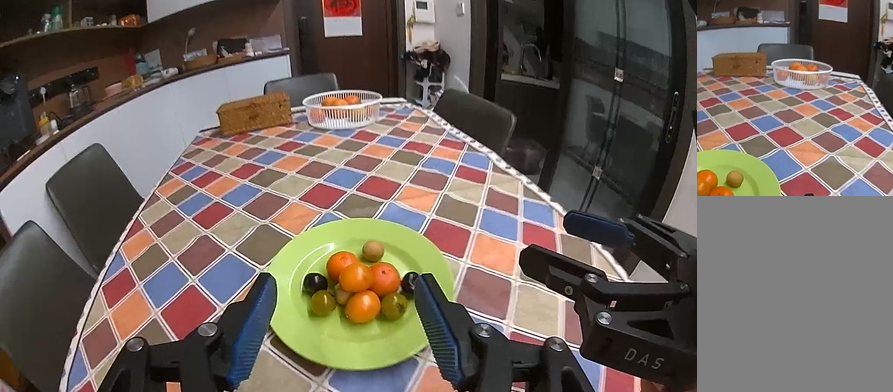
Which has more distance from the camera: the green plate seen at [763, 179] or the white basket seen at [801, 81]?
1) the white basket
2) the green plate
1
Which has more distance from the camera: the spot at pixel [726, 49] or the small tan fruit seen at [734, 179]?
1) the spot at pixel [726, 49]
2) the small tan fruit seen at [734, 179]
1
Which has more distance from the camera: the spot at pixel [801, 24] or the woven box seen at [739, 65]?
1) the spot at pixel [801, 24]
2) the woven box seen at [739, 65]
1
